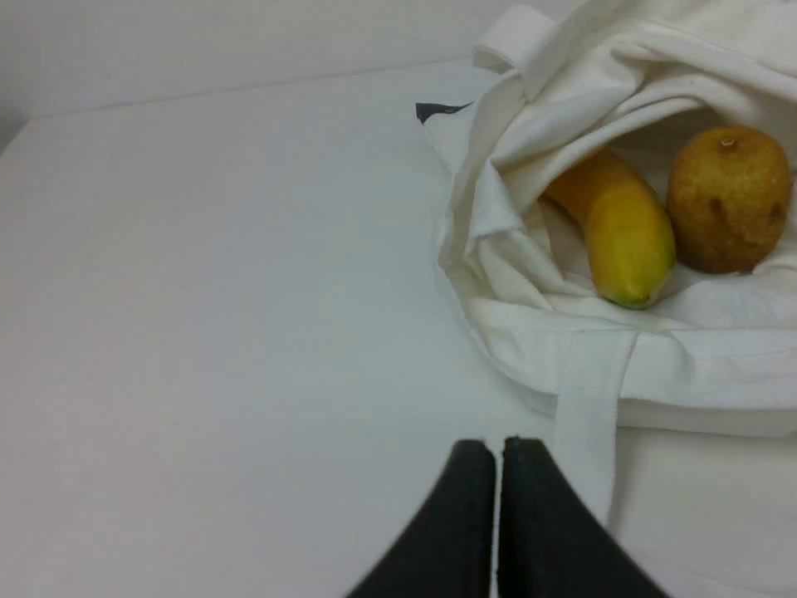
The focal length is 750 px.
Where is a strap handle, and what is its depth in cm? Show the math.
Pixel: (590, 407)
Edge pixels: (553, 418), (616, 427)
Apparent span = √((616 − 553)² + (427 − 418)²) = 64 px
True span ≈ 2.3 cm
Depth = focal length × true span / apparent span = 750 × 2.3 / 64 = 27.0 cm
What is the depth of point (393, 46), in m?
0.612
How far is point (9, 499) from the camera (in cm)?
33.2
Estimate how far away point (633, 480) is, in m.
0.289
